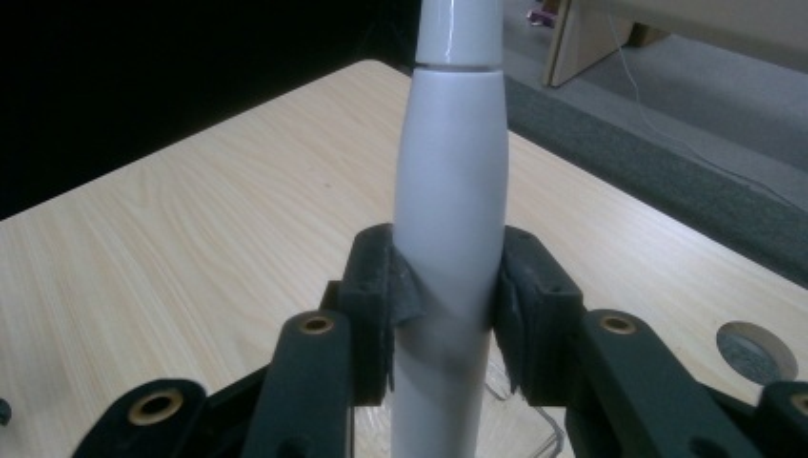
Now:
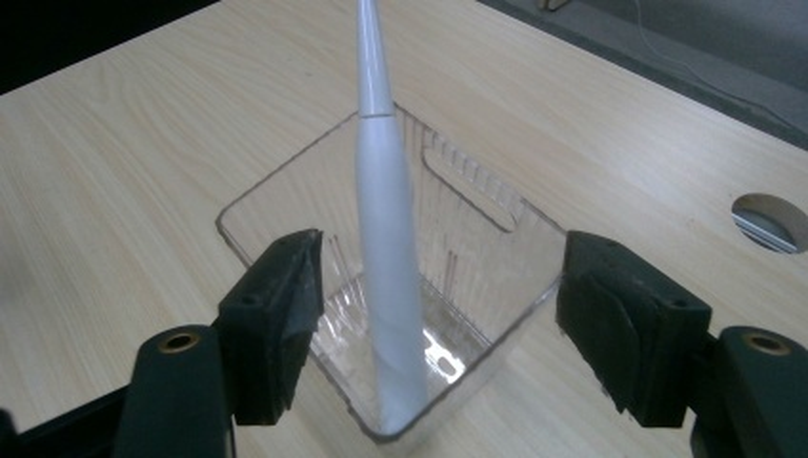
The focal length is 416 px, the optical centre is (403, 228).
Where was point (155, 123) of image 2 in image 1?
[187, 230]
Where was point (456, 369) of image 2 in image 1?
out of view
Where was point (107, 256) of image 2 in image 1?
[138, 365]
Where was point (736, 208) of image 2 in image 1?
[721, 335]
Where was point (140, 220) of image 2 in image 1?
[169, 329]
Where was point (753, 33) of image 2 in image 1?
[747, 113]
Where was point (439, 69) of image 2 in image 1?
hidden
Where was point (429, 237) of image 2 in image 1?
hidden
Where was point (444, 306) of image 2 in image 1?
hidden
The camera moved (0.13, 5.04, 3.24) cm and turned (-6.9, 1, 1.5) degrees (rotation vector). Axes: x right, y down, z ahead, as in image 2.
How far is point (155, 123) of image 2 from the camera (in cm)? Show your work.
Match in image 1: (187, 230)
Lens distortion: small
Corrected for the turn = (187, 230) rotated by (6.9, -1, -1.5) degrees = (176, 185)
Parallax in y = 185 - 123 = 62 px
Pixels from centre = 185 - 228 = -43 px
Depth = (focal length * move down - pixels from centre * move ahead) / parallax = (416 * 5.04 - (-43) * 3.24) / 62 = (2096.64 - (-139.32)) / 62 = 2235.96 / 62 = 36.1 cm
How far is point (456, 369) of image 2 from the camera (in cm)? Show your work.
Match in image 1: out of view, so can't triangulate
Depth by eye: about 22.9 cm
